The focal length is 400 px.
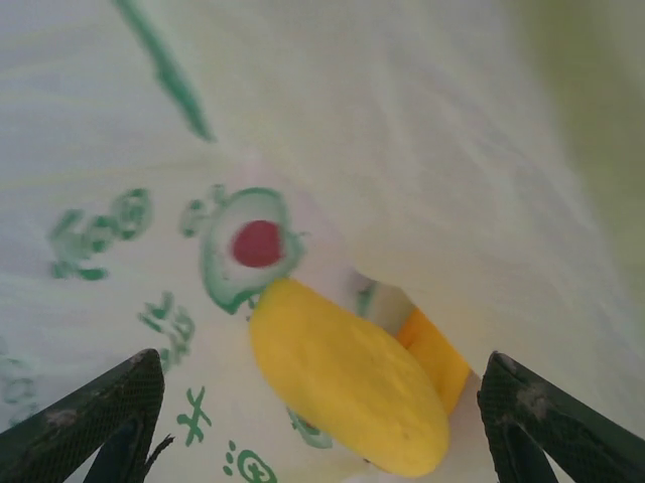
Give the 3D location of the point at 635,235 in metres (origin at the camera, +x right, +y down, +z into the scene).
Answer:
(0.208, -0.002, 0.259)

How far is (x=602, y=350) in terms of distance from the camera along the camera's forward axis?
24.7 cm

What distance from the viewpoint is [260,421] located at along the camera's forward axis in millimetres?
305

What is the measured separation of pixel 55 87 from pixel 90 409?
0.441m

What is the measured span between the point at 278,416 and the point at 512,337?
0.587ft

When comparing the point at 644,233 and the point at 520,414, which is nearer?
the point at 520,414

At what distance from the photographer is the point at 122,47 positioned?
1.303ft

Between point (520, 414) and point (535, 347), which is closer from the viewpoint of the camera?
point (520, 414)

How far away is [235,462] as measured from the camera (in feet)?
0.992

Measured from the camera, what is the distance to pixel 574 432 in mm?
64

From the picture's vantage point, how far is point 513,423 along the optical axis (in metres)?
0.081

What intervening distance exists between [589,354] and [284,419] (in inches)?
8.39

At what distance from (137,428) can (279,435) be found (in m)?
0.242

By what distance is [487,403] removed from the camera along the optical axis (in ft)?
0.294

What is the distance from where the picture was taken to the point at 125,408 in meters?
0.077

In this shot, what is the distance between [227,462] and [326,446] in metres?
0.082

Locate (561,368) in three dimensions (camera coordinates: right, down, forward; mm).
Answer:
(154, 83, 250)

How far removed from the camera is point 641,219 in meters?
0.260

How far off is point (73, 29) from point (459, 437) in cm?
50.6

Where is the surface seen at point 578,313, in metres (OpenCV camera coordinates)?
(0.169, 0.049, 0.257)
